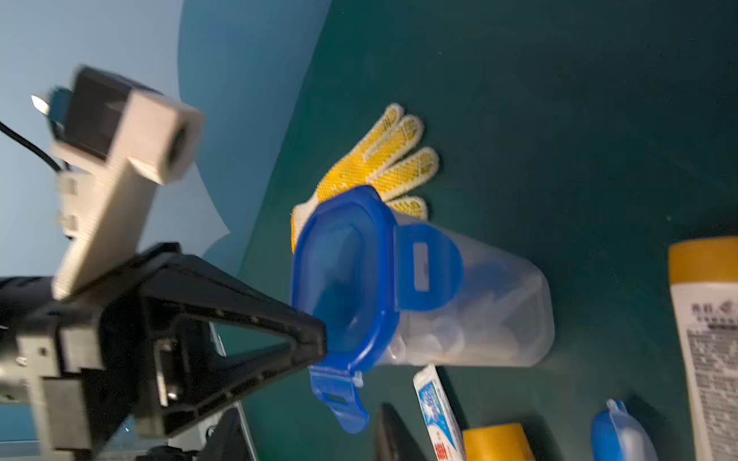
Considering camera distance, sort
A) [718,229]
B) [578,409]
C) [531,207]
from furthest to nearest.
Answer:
1. [531,207]
2. [578,409]
3. [718,229]

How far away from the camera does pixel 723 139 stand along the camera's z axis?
0.724 ft

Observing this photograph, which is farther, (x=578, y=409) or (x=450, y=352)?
(x=578, y=409)

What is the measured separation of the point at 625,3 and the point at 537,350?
20.6 centimetres

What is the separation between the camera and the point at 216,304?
0.151m

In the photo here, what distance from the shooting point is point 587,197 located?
259 millimetres

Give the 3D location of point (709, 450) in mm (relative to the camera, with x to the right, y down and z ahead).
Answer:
(133, 82, 185)

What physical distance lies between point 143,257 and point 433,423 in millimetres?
231

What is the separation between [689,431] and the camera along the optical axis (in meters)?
0.209

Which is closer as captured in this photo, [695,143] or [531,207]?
[695,143]

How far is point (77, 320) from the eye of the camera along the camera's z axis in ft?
0.372

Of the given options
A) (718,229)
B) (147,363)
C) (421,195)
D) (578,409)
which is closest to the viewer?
(147,363)

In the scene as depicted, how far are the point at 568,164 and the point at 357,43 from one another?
329 mm

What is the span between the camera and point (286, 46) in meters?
0.597

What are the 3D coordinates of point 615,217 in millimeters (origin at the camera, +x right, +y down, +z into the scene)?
(136, -8, 247)

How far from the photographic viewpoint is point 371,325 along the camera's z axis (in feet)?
0.541

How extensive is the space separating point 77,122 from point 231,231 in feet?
1.825

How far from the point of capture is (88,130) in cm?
12.9

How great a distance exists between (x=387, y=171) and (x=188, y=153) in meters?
0.260

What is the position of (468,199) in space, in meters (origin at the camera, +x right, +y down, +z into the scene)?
(0.075, -0.024, 0.322)

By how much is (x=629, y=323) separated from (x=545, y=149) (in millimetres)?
111

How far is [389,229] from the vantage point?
6.66 inches

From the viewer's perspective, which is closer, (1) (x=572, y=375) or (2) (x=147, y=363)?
(2) (x=147, y=363)
